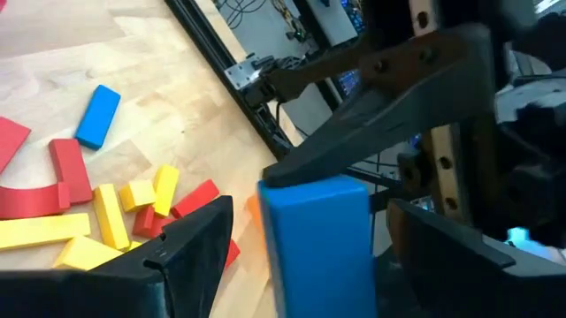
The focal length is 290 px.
How far off is the spot at pixel <532, 124> from whoever took this picture? I need it in millimeters. A rough figure will do.
103 millimeters.
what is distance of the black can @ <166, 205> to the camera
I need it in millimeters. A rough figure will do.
I don't see a black can.
Find a blue block. Give the pixel, then the depth in millimeters.
<314, 252>, 83 millimeters
